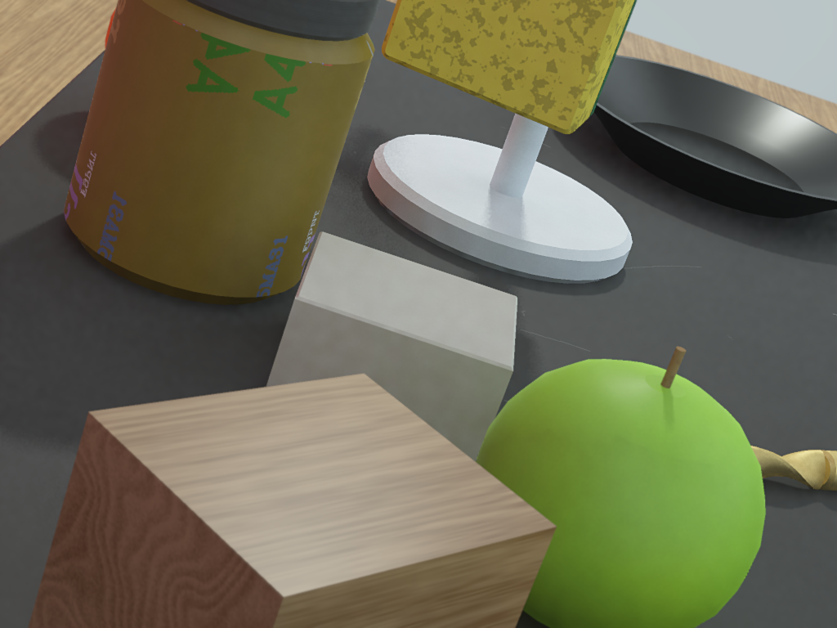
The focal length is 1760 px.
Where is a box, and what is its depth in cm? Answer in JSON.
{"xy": [402, 336], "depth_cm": 48.4}
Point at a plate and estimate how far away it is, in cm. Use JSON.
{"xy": [719, 139], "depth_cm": 89.6}
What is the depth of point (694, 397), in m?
0.419
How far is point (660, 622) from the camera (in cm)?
40.8
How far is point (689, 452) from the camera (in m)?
0.402
